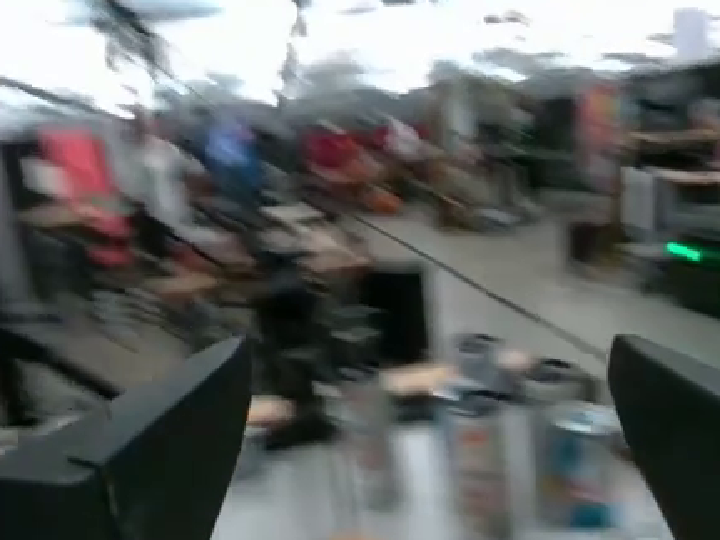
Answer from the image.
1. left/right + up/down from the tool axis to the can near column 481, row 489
right 82 mm / down 288 mm
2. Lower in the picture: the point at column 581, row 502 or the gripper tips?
the point at column 581, row 502
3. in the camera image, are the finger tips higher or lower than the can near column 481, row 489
higher
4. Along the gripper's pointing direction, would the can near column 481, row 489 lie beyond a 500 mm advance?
no
